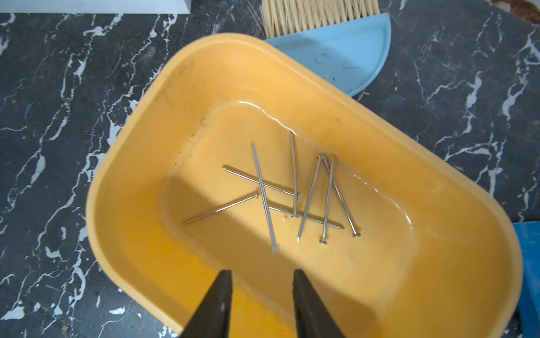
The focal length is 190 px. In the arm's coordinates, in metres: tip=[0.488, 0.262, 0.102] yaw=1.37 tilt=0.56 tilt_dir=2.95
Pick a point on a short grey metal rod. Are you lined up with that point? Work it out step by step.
Short grey metal rod: at (235, 202)
Going straight down, the gripper lands at: (263, 239)
Error right in the image ≈ -0.027 m
Error up in the image ≈ 0.031 m
Image right, in the arm's axes = (cos(yaw), sin(yaw)) = (cos(1.37), sin(1.37)) = (0.199, 0.980)
Image up, in the arm's axes = (-sin(yaw), cos(yaw)) = (-0.980, 0.199)
Move = error right × image right + error up × image up = -0.027 × (0.199, 0.980) + 0.031 × (-0.980, 0.199) = (-0.036, -0.020) m
Goal = tip + move = (0.488, 0.262) + (-0.036, -0.020) = (0.452, 0.242) m
Length of the move = √((-0.036)² + (-0.020)²) = 0.041 m
Lined up (within 0.02 m)? 0.041 ≥ 0.02, so no
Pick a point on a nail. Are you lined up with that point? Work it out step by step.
Nail: at (256, 157)
Going straight down, the gripper lands at: (263, 239)
Error right in the image ≈ -0.008 m
Error up in the image ≈ 0.071 m
Image right, in the arm's axes = (cos(yaw), sin(yaw)) = (cos(1.37), sin(1.37)) = (0.199, 0.980)
Image up, in the arm's axes = (-sin(yaw), cos(yaw)) = (-0.980, 0.199)
Move = error right × image right + error up × image up = -0.008 × (0.199, 0.980) + 0.071 × (-0.980, 0.199) = (-0.071, 0.006) m
Goal = tip + move = (0.488, 0.262) + (-0.071, 0.006) = (0.417, 0.268) m
Length of the move = √((-0.071)² + 0.006²) = 0.071 m
Lined up (within 0.02 m)? 0.071 ≥ 0.02, so no
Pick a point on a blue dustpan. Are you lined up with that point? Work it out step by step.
Blue dustpan: at (342, 51)
Going straight down, the gripper lands at: (263, 239)
Error right in the image ≈ 0.074 m
Error up in the image ≈ 0.168 m
Image right, in the arm's axes = (cos(yaw), sin(yaw)) = (cos(1.37), sin(1.37)) = (0.199, 0.980)
Image up, in the arm's axes = (-sin(yaw), cos(yaw)) = (-0.980, 0.199)
Move = error right × image right + error up × image up = 0.074 × (0.199, 0.980) + 0.168 × (-0.980, 0.199) = (-0.150, 0.106) m
Goal = tip + move = (0.488, 0.262) + (-0.150, 0.106) = (0.338, 0.368) m
Length of the move = √((-0.150)² + 0.106²) = 0.184 m
Lined up (within 0.02 m)? 0.184 ≥ 0.02, so no
